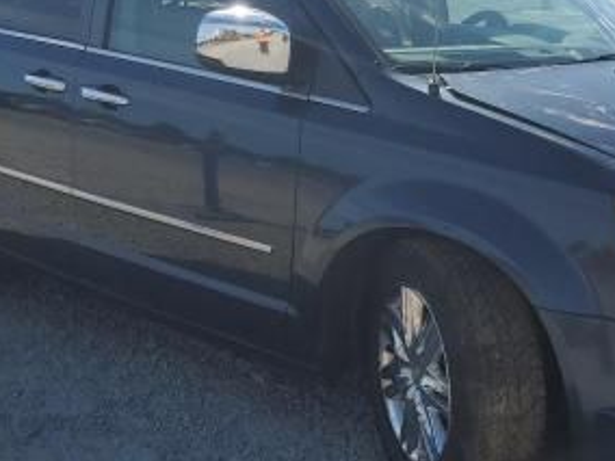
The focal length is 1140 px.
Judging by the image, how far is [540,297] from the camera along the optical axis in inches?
117

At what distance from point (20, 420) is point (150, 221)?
87 cm

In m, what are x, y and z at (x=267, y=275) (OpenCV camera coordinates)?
(-0.13, 0.15, 3.69)

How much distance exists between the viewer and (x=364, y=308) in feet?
11.7

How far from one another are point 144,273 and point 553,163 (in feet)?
5.79

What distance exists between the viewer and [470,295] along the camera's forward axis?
10.2 feet

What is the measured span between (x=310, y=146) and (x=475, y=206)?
2.10 feet

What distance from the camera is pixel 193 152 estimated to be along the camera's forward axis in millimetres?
3842

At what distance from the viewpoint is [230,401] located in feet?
14.1

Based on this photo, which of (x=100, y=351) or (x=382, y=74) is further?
(x=100, y=351)

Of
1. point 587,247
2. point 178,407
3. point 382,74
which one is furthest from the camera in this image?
point 178,407

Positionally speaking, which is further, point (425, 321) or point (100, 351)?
point (100, 351)

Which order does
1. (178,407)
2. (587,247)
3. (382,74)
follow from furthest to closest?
(178,407)
(382,74)
(587,247)

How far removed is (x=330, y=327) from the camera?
141 inches

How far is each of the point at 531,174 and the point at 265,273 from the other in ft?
3.45

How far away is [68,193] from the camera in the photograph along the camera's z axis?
175 inches

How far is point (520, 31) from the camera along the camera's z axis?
403 centimetres

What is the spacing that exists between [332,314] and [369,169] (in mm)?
506

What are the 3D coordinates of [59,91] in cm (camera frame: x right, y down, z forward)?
(-94, -53, 439)

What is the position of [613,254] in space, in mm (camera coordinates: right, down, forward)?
(779, 61, 2855)

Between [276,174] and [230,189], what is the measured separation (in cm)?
22

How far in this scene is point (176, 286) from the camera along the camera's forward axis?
407cm
